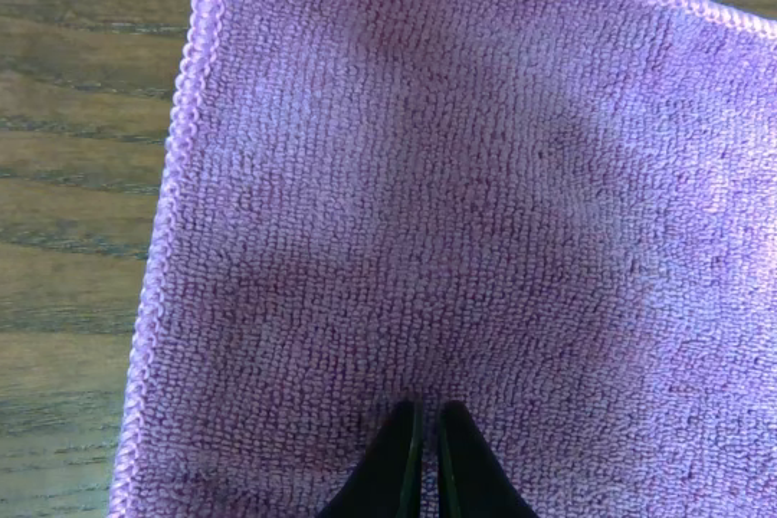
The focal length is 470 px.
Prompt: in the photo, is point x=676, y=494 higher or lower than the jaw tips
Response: Lower

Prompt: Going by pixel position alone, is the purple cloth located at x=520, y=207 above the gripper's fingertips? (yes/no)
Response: Yes

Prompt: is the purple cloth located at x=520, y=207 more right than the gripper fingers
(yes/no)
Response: Yes

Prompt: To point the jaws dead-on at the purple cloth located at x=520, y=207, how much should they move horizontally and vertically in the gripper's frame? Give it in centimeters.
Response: Right 2.1 cm and up 3.8 cm

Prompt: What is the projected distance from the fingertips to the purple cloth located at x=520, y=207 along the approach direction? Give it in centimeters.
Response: 2.6 cm

